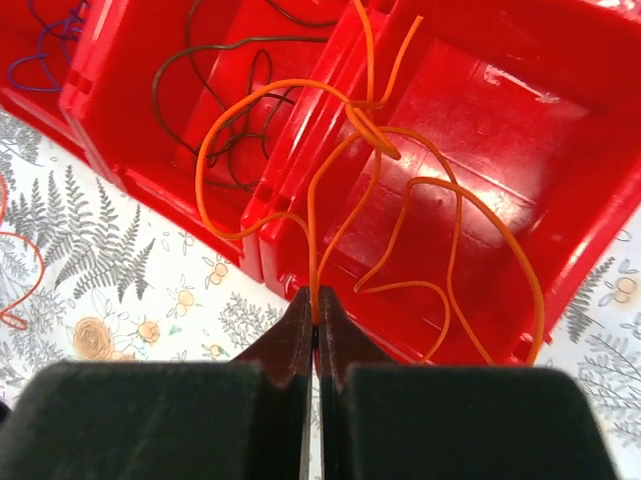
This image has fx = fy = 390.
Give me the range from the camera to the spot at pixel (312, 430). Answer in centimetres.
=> 8.4 centimetres
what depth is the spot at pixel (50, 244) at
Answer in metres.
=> 0.317 metres
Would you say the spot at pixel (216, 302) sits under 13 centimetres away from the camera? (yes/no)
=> no
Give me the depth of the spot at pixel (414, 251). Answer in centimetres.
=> 23.1 centimetres
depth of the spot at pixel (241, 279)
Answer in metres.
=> 0.268 metres
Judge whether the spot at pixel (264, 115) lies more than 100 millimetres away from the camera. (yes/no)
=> yes
